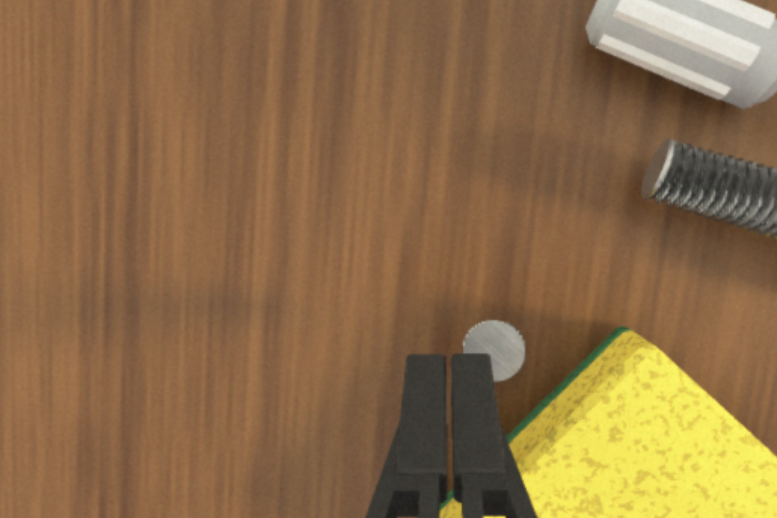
At what distance from the camera does the screwdriver appear, in centimeters? Answer in JSON.
=> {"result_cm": 10.8}
Moving forward 5.4 cm along where it's aimed, does the hand stay short of the coin? Answer in JSON.
=> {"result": false}
The screwdriver: left or right of the hand? Answer in JSON.
=> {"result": "right"}
